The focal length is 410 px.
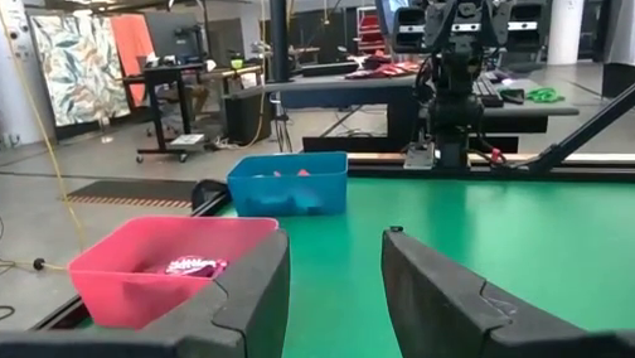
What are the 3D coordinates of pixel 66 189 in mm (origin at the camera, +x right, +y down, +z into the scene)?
(-2302, 99, 3612)

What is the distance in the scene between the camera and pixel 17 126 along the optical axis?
5.119 m

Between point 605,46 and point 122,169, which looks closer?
point 122,169

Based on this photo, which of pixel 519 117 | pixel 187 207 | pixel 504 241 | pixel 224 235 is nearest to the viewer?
pixel 224 235

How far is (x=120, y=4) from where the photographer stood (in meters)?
5.284

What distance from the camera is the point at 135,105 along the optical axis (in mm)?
5413

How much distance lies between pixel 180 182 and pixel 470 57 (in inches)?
131.01

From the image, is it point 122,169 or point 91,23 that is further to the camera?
point 91,23

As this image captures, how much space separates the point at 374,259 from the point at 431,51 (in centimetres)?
28.0

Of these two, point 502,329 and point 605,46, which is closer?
point 502,329

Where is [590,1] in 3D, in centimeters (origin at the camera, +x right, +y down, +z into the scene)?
(311.1, -202.3, 473.5)

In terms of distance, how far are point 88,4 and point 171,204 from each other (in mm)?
3856

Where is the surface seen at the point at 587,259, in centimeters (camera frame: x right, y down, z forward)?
(29.3, 8.7, 45.4)

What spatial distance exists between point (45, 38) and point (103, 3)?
0.880 meters

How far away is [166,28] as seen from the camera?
3.942m

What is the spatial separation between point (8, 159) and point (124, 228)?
558.3cm

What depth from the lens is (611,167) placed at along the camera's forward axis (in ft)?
2.287

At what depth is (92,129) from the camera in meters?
5.486

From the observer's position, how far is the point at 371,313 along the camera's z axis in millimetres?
390

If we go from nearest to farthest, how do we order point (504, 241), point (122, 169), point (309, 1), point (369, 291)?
point (369, 291), point (504, 241), point (122, 169), point (309, 1)

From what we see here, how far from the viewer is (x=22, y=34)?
4.828 metres

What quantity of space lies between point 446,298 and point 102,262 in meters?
0.433

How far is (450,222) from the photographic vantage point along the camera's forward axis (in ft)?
1.843
